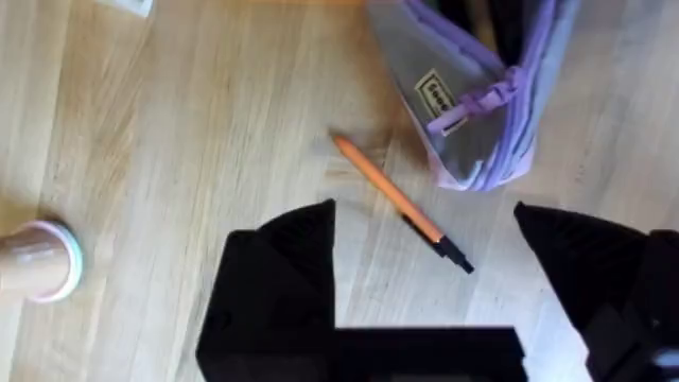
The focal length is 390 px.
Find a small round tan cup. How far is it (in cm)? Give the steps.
Pixel: (38, 260)
Opposite edges: (41, 219), (41, 302)
Apparent span = 302 - 219 = 83 px
Physical span ≈ 7.8 cm
Distance from the camera = focal length * physical span / apparent span = 390 * 7.8 / 83 = 36.7 cm
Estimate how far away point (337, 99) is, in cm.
31.5
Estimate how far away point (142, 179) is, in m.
0.357
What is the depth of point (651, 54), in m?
0.269
